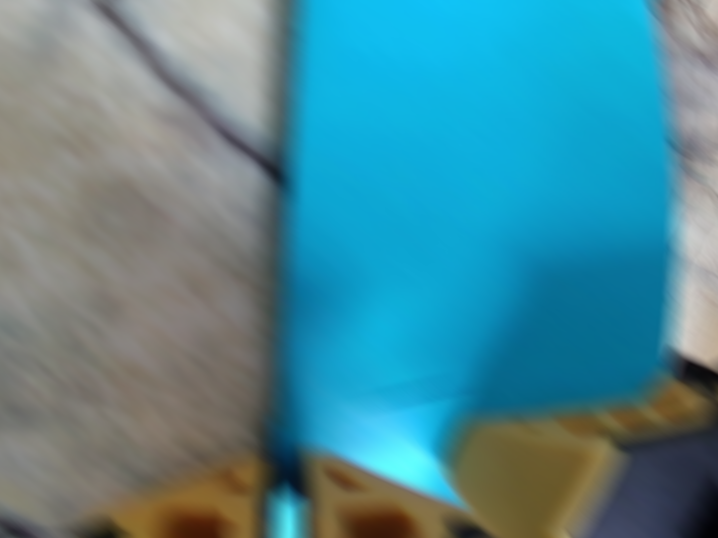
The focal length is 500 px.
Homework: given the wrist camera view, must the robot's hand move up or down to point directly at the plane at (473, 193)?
Up
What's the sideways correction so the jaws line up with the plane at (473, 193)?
0.042 metres right
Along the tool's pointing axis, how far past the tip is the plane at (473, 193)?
0.022 metres
